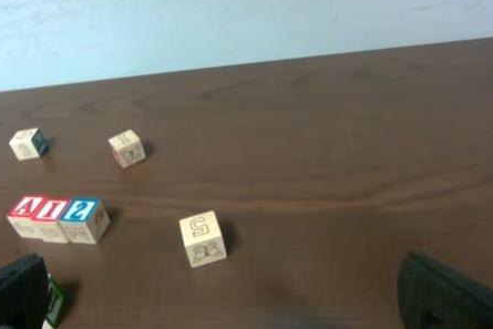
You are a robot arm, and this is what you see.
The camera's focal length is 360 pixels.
* **the pale block located at (x=125, y=143) physical width:** 3.4cm.
* **depth reading for the pale block located at (x=125, y=143):** 41.2cm.
